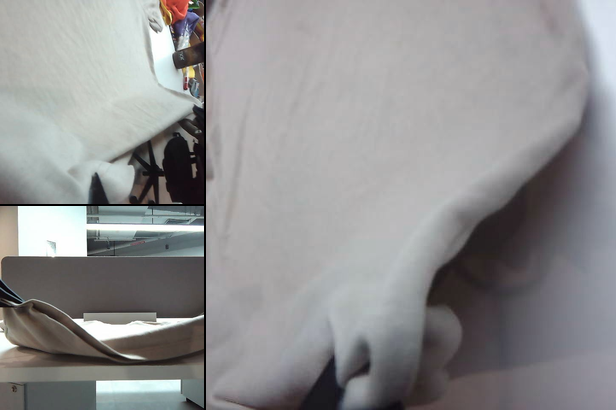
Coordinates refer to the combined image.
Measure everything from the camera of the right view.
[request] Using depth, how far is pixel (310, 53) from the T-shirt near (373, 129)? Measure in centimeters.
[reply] ~13 cm.
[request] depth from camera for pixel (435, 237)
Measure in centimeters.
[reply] ~14 cm.
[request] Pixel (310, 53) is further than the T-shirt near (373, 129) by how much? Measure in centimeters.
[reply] ~8 cm.
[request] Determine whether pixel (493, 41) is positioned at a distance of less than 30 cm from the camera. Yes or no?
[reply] Yes.
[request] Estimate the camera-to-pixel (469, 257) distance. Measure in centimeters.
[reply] ~19 cm.
